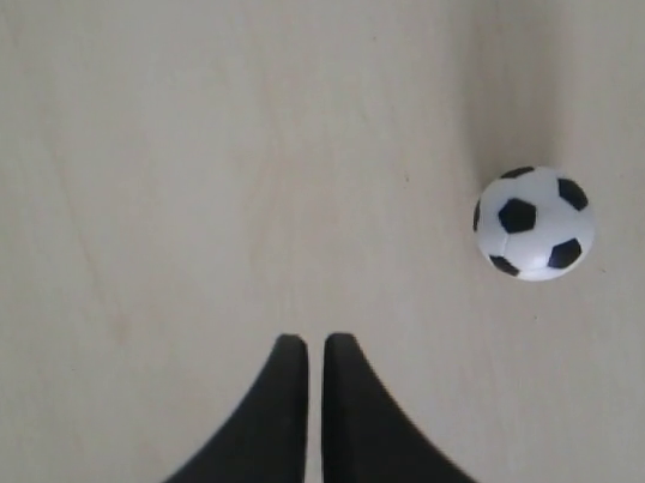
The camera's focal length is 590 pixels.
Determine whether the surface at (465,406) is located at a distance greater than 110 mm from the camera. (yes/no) Yes
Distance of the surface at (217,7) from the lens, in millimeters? 197 mm
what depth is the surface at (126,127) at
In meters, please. 0.206 m
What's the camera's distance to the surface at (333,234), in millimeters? 206 mm
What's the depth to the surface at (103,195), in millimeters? 210 mm
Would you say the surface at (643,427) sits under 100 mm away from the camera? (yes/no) No
